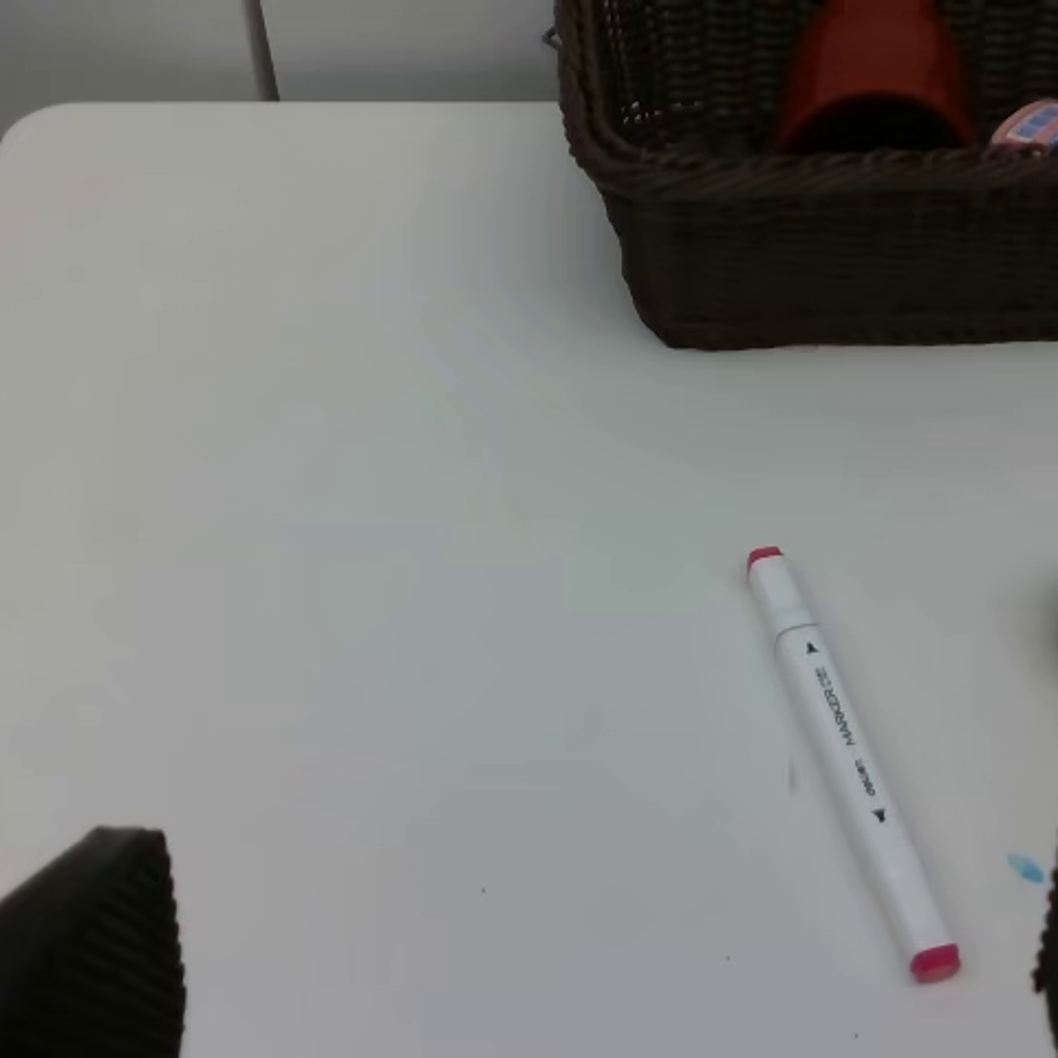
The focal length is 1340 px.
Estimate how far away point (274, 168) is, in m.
0.632
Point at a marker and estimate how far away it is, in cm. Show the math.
Location: (847, 757)
Endpoints: (756, 552), (940, 979)
Apparent size = sqrt((940 - 756)^2 + (979 - 552)^2) = 465 px
Physical size: about 15.4 cm
Distance from the camera = focal length * physical size / apparent size = 1340 * 15.4 / 465 = 44.4 cm
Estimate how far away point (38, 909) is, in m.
0.095
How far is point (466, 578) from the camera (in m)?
0.475
